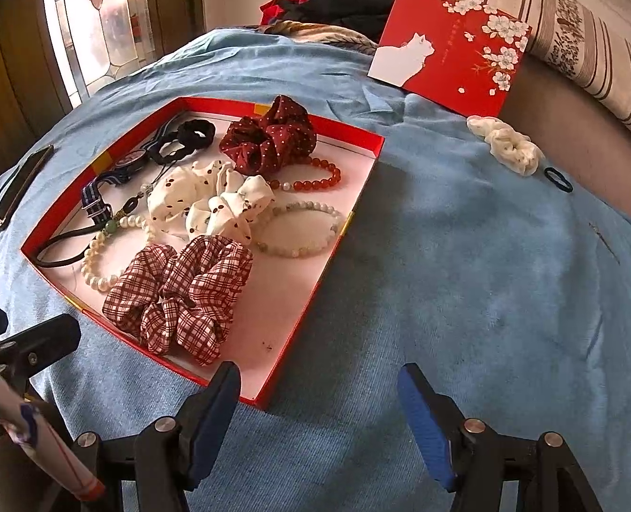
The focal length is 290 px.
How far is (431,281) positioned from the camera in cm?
20.6

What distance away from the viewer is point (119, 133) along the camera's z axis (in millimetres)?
307

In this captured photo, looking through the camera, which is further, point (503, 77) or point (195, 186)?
point (503, 77)

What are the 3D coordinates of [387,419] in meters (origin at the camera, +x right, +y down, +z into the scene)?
(0.042, 0.093, 0.144)

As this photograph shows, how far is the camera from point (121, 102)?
353 mm

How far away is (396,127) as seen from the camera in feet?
1.120

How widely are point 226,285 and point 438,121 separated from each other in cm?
38.7

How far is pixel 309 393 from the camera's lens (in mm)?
151

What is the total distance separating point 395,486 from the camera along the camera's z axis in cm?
11.9

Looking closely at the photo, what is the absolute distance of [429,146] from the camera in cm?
32.0

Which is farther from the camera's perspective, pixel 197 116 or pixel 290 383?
pixel 197 116

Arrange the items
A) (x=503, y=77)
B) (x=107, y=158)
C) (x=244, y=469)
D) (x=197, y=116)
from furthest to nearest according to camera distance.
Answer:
(x=503, y=77), (x=197, y=116), (x=107, y=158), (x=244, y=469)

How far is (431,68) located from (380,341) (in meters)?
0.461

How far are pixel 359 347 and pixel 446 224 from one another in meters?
0.144

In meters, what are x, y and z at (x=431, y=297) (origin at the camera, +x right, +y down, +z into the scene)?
(0.084, 0.029, 0.198)

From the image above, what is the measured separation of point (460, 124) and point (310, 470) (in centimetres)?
46.8

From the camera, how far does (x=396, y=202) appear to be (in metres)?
0.253

